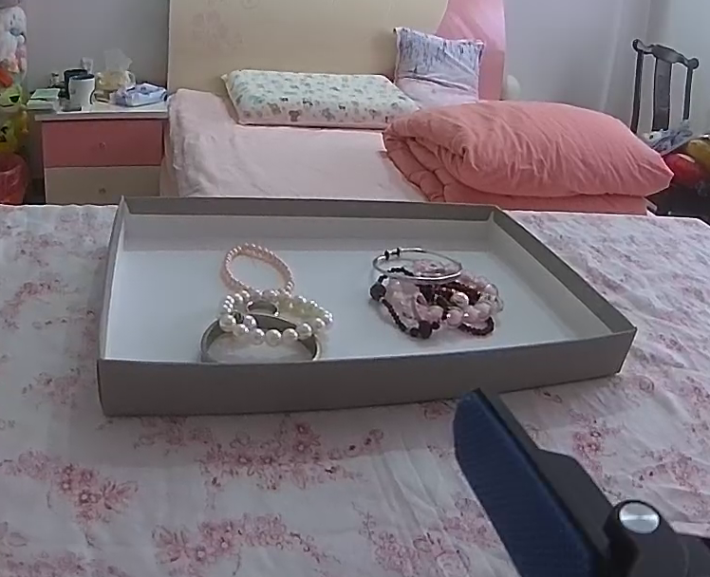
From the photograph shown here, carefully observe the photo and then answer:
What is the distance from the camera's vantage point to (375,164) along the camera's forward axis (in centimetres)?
166.4

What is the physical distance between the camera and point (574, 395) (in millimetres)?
345

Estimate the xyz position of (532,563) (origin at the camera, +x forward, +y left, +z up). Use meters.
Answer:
(0.085, -0.031, -0.044)

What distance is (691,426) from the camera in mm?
329

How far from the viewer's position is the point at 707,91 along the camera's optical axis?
250.1 cm

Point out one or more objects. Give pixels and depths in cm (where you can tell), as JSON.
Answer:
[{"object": "nightstand", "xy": [105, 150], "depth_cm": 184.0}, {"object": "pink quilt", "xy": [523, 150], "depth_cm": 133.8}, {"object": "pink bead bracelet", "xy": [259, 269]}, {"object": "shallow grey tray", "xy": [352, 378], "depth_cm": 29.1}, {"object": "cloth-covered table", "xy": [29, 530], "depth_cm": 19.6}, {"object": "thin silver bangle", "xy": [420, 274]}]

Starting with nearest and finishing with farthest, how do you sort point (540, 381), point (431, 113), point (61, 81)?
point (540, 381), point (431, 113), point (61, 81)

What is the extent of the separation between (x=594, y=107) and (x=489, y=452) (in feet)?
10.827

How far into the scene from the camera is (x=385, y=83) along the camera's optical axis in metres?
2.189

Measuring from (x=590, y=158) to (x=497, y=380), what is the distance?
48.99 inches

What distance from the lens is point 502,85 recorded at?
253.1cm

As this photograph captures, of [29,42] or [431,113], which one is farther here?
[29,42]

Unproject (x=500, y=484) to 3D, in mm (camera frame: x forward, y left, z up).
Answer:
(99, -27, -35)

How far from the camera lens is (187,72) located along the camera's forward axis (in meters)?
2.060

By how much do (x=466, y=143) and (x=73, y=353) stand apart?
1.158 m

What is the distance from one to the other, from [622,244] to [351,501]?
1.538 feet

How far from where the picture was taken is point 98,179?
1882 mm

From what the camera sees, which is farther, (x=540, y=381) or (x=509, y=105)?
(x=509, y=105)
